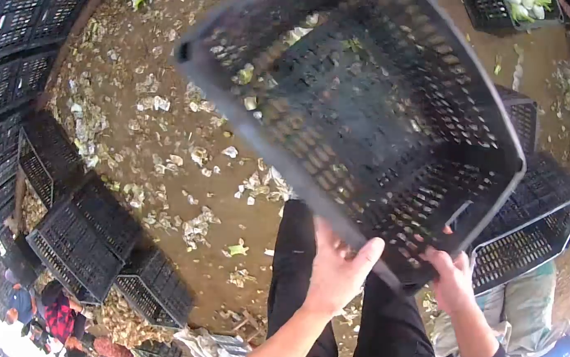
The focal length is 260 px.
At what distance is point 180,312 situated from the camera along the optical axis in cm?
122.5

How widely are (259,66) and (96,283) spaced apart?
111.8cm

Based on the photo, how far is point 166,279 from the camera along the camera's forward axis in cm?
117.9

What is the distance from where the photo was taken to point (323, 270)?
286mm

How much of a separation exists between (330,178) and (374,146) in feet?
0.345

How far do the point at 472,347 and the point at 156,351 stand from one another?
102.16 inches

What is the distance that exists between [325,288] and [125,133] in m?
1.017

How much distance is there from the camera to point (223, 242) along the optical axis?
43.76 inches

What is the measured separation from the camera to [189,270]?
1.221m

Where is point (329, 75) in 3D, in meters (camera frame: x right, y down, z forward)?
(0.077, -0.192, 0.440)

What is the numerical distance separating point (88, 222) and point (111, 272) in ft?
0.829

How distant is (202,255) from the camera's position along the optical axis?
116.5 cm

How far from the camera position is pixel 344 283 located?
0.864 ft

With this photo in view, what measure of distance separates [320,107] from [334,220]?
0.699ft

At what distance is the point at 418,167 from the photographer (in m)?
0.466

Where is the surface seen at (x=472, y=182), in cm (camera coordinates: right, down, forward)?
(32.1, 0.0, 35.3)

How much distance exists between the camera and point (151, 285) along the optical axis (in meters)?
1.089

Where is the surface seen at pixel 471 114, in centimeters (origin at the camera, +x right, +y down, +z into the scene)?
(30.0, -11.4, 32.6)
